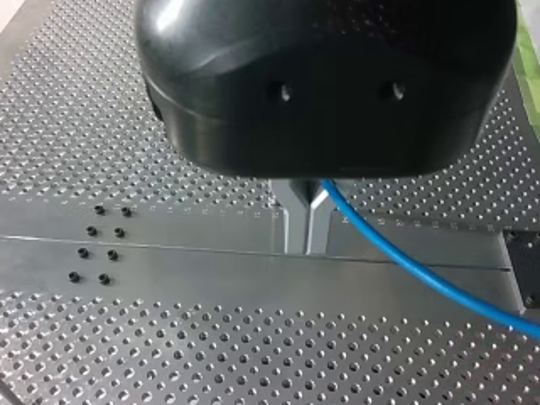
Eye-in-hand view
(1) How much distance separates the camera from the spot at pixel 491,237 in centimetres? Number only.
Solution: 56.4
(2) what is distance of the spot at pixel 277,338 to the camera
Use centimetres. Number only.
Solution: 47.7
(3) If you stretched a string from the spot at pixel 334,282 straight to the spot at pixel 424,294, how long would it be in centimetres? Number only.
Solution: 8.9
